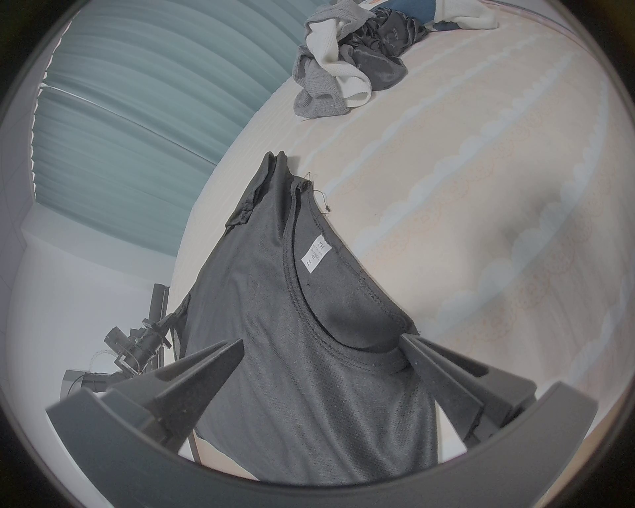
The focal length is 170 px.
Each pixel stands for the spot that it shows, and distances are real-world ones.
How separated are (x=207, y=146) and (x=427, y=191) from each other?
1.688 meters

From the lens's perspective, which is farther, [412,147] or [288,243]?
[288,243]

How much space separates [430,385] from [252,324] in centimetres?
18.0

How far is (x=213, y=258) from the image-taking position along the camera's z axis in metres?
0.346

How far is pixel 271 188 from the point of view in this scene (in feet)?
0.815

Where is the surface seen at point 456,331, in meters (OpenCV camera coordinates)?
(0.078, 0.043, 0.074)

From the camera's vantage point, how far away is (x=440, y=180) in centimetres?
10.2

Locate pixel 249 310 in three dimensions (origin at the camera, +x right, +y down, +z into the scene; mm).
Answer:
(-82, 68, 195)

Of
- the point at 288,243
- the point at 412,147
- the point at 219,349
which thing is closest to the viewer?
the point at 219,349

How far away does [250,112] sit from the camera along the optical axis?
41.13 inches

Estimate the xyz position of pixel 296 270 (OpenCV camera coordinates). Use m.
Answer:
(-0.019, 0.015, 0.165)

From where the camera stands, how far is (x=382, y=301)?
0.351 ft

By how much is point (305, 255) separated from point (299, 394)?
0.403ft

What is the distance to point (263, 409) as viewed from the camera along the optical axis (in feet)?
0.440

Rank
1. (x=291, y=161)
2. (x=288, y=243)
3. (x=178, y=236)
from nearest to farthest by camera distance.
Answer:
(x=288, y=243)
(x=291, y=161)
(x=178, y=236)

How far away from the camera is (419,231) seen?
105 millimetres

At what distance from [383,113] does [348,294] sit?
0.200 metres

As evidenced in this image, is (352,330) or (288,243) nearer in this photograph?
(352,330)

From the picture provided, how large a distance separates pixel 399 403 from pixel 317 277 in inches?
4.35

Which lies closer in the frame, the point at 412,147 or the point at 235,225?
the point at 412,147

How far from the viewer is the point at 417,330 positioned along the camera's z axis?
0.291 ft

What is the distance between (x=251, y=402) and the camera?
14.8 centimetres
